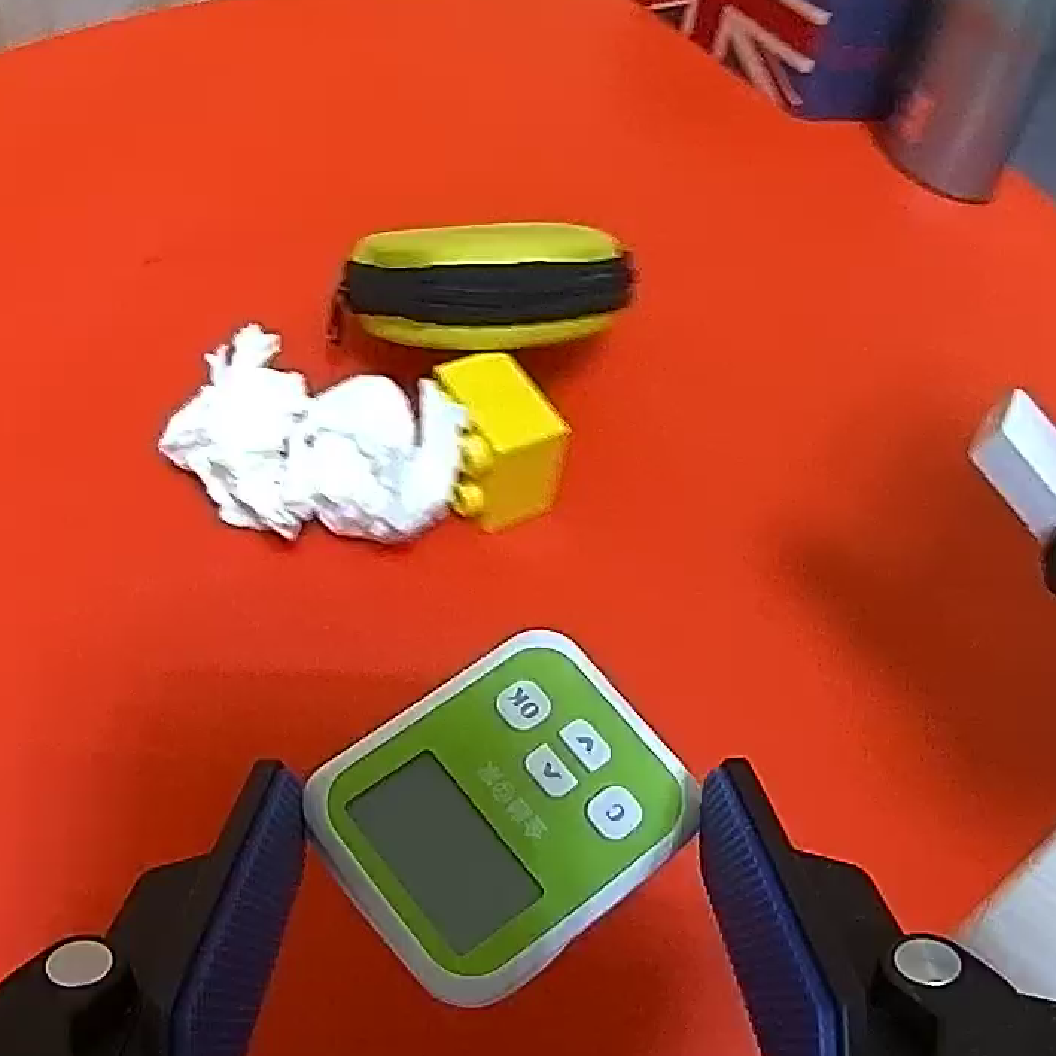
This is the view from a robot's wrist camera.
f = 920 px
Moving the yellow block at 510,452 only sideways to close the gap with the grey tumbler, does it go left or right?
right
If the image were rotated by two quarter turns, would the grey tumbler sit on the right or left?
left
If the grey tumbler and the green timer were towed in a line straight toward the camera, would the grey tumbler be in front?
no
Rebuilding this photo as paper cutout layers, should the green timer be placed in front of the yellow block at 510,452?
yes
